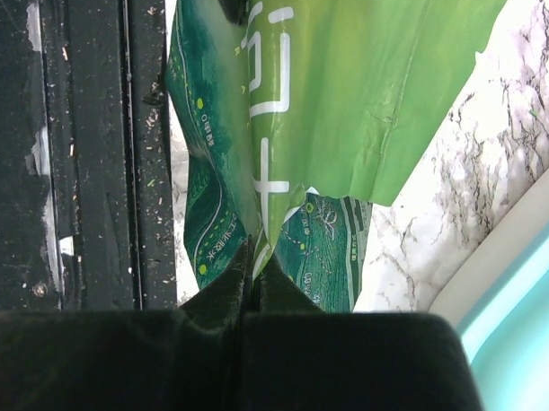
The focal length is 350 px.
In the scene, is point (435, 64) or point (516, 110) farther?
point (516, 110)

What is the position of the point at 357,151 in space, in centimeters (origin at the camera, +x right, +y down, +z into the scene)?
(3.7, -2.4, 15.6)

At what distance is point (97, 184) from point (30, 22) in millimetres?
134

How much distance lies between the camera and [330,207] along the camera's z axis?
0.581ft

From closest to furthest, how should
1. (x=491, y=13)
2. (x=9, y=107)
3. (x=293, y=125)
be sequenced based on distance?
(x=293, y=125) < (x=491, y=13) < (x=9, y=107)

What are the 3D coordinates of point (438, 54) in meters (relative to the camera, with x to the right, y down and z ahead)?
(0.071, -0.066, 0.152)

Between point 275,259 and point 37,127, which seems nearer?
point 275,259

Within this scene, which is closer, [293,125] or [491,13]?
[293,125]

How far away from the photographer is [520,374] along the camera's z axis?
0.19 m

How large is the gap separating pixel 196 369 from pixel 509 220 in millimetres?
293

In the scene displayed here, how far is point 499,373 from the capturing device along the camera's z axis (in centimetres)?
19.2

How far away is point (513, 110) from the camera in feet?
0.93

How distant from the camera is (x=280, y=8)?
98mm

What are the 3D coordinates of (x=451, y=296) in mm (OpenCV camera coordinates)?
(131, 67, 260)

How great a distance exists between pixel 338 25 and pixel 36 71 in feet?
0.84

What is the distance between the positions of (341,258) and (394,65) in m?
0.10

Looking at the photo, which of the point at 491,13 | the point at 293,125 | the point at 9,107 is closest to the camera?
the point at 293,125

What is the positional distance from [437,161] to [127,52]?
267 millimetres

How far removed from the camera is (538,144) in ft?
0.94

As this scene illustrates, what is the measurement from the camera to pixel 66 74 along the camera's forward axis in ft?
0.91

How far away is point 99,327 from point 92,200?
28.6 centimetres

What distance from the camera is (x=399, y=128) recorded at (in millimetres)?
157

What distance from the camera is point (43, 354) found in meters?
0.03
